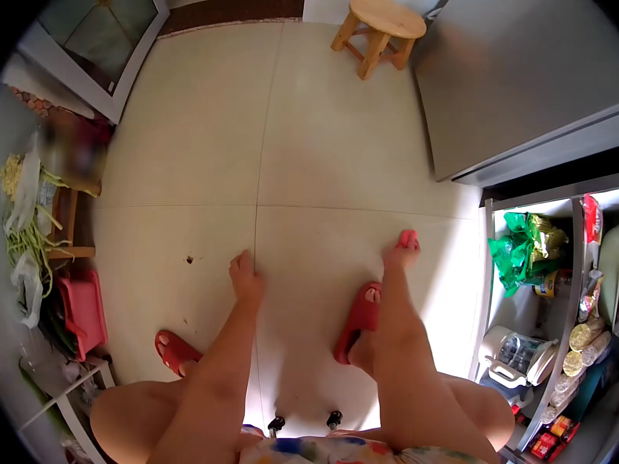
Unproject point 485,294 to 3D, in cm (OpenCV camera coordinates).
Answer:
(57.4, 20.3, 60.0)

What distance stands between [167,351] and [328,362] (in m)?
0.49

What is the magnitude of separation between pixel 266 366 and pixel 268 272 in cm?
28.5

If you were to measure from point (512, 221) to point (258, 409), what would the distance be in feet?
3.37

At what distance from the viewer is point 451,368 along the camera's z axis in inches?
25.64

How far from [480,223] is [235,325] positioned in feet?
2.71

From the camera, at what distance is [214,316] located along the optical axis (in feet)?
2.01

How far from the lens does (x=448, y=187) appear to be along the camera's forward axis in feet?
2.19

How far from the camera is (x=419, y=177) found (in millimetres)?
670

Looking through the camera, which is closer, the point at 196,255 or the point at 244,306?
the point at 244,306

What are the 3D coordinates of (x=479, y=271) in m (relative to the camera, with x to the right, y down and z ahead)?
(0.610, 0.140, 0.686)

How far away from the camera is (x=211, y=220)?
2.118 feet

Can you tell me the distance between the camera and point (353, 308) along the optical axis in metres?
0.61

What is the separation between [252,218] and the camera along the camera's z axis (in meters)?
0.65

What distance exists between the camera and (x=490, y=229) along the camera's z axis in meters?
0.61

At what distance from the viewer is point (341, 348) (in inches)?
23.70

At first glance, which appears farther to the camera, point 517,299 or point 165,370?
point 517,299

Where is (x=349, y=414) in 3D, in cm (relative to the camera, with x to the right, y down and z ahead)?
(12.2, 59.3, 59.6)

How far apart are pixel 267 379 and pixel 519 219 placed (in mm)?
946

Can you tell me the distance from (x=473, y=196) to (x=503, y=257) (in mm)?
237
